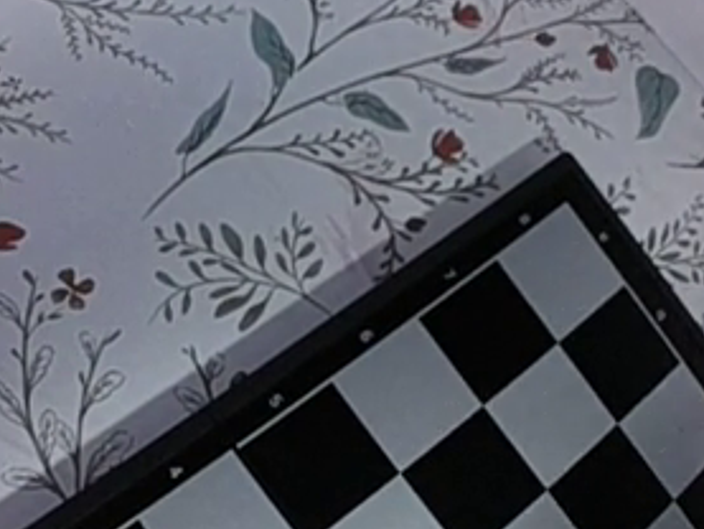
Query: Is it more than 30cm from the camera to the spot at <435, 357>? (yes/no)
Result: no
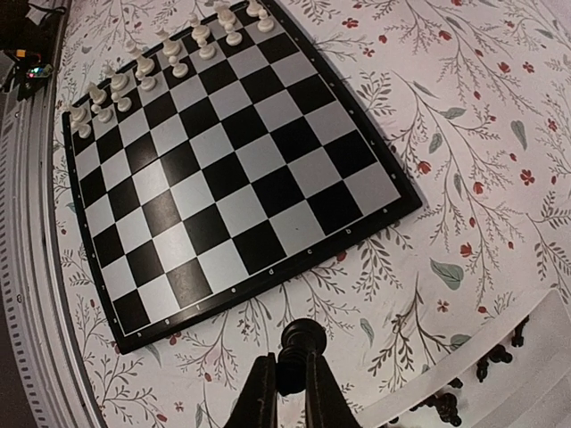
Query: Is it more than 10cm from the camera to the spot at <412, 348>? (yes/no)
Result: yes
